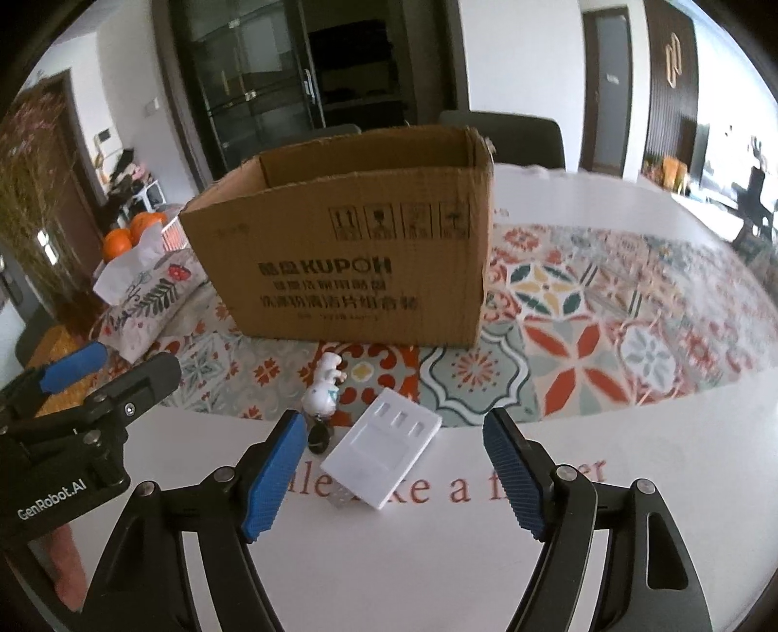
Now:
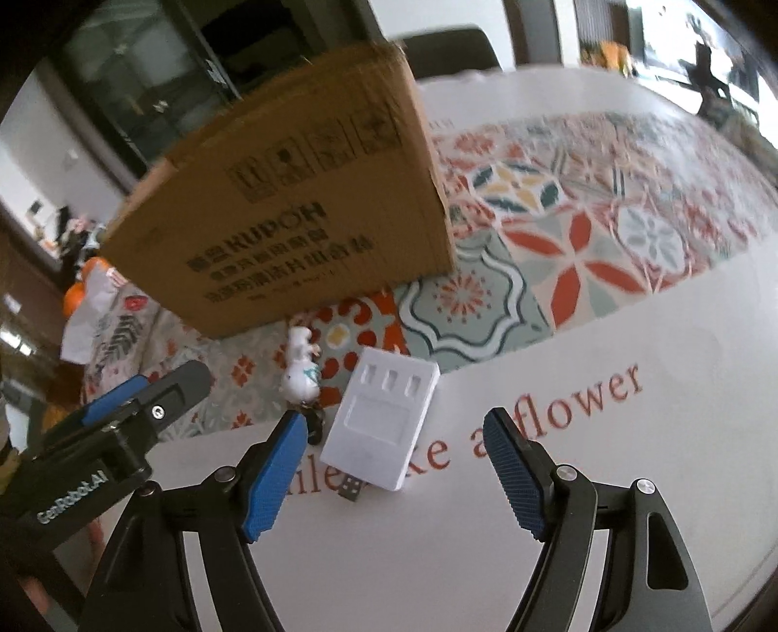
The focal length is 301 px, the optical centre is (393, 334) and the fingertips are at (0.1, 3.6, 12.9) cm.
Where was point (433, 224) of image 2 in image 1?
[470, 306]
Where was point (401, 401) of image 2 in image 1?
[403, 438]
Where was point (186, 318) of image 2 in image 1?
[230, 308]
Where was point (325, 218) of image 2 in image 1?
[389, 274]
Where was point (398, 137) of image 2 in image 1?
[468, 231]
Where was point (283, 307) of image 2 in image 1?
[322, 332]
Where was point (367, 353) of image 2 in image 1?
[386, 392]
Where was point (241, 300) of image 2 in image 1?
[290, 312]
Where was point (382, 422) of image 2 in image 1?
[383, 450]
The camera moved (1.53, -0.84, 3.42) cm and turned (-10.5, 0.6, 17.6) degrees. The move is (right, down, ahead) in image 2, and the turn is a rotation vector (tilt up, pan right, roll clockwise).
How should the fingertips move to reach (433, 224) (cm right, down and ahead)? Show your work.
In image 1: (470, 306)
Lens distortion: small
Corrected for the turn = (470, 306) rotated by (10.5, -0.6, -17.6) degrees = (449, 227)
Parallax in x = 449 - 433 = 16 px
Pixels from centre = 449 - 393 = 56 px
Depth = (focal length * move right - pixels from centre * move ahead) / parallax = (301 * 1.53 - 56 * 3.42) / 16 = (460.53 - 191.52) / 16 = 269.01 / 16 = 16.8 cm
Right of the camera ~ 2.4 cm
Down from the camera ~ -6.5 cm
From the fingertips = (right, down, depth) - fingertips = (2.4, -6.5, 16.8) - (0.1, 3.6, 12.9) = (2.3, -10.1, 3.9) cm
Between the fingers? no
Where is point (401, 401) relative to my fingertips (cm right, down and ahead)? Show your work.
In image 1: (403, 438)
Lens distortion: too large to triangulate
Depth by eye ~ 16.0 cm
Right of the camera = (x - centre x) * depth / focal length = (401 - 393) * 16.0 / 301 = 0.4 cm
Down from the camera = (y - centre y) * depth / focal length = (401 - 334) * 16.0 / 301 = 3.6 cm
From the fingertips = (right, down, depth) - fingertips = (0.4, 3.6, 16.0) - (0.1, 3.6, 12.9) = (0.3, 0.0, 3.1) cm
Between the fingers? no
